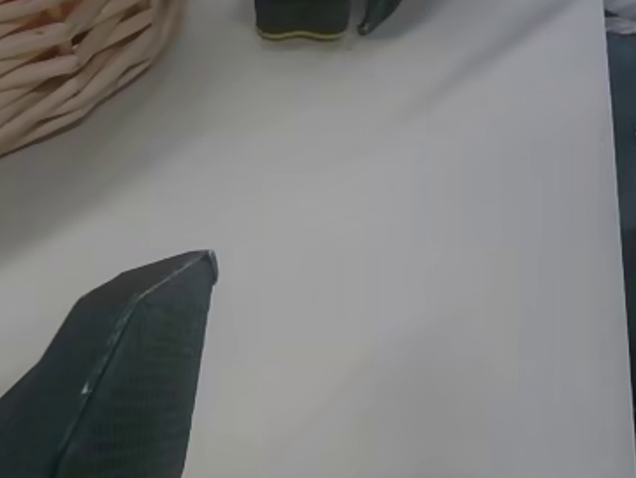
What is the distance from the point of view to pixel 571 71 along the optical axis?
0.851 ft

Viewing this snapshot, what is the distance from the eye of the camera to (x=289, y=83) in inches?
9.63

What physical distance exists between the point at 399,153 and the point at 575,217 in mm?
60

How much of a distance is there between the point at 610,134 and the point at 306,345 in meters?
0.138

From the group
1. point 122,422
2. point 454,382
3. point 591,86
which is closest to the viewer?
point 122,422

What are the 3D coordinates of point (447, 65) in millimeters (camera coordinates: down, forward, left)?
(-65, 256, -48)

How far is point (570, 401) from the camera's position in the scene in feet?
0.577

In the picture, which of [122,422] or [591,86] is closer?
[122,422]

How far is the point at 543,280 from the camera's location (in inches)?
7.87

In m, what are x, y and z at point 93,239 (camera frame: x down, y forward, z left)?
(0.000, 0.202, 0.063)

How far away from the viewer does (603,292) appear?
0.651 feet

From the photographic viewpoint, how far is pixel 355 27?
0.875 feet

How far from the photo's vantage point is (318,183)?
217 mm

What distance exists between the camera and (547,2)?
28.7cm

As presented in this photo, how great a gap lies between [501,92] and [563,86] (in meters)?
0.026

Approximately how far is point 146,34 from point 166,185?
0.048 m

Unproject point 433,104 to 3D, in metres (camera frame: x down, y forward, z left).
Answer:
(-0.048, 0.243, -0.041)

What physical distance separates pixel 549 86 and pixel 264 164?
4.45 inches

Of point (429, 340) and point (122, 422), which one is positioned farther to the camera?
point (429, 340)

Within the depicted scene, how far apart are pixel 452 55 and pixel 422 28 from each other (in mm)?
18

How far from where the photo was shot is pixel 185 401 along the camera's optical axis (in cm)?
8.9

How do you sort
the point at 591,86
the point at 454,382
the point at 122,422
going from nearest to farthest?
the point at 122,422 < the point at 454,382 < the point at 591,86
